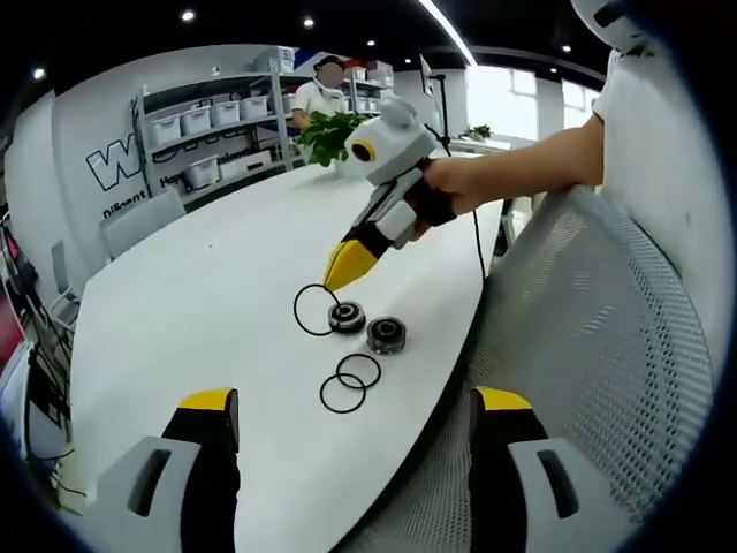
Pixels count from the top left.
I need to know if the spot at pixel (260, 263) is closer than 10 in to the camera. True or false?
false

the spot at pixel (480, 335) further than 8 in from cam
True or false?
true

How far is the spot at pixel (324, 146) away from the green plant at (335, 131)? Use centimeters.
8.3 cm

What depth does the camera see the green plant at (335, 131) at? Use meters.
0.784 m

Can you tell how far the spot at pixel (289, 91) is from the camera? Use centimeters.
239.6 cm

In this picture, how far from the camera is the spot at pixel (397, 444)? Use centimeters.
17.0 cm

